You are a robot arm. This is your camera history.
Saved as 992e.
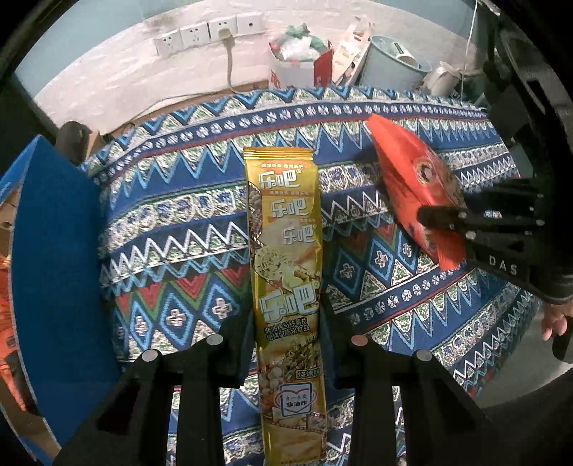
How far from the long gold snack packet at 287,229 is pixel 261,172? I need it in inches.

1.2 in

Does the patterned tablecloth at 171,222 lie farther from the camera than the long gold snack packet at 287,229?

Yes

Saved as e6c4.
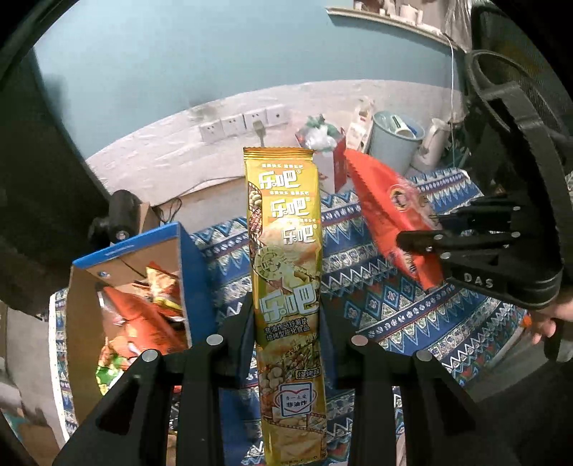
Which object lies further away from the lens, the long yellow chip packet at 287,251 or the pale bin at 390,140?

The pale bin

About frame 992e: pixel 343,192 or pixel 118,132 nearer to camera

Pixel 343,192

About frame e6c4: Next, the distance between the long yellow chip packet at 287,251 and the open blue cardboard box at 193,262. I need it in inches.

8.2 in

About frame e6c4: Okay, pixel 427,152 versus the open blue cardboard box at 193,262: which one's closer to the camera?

The open blue cardboard box at 193,262

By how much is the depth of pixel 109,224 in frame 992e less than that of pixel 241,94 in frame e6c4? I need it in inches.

18.4 in

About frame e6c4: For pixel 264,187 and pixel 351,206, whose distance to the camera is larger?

Pixel 351,206

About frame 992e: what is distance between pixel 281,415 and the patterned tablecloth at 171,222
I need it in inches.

6.1 in

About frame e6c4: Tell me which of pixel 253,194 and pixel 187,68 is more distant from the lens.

Pixel 187,68

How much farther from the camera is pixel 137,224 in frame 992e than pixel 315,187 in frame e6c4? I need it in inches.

1.8 in

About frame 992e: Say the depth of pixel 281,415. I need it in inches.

3.4 in

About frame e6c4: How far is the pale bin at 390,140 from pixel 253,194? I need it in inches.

32.7 in

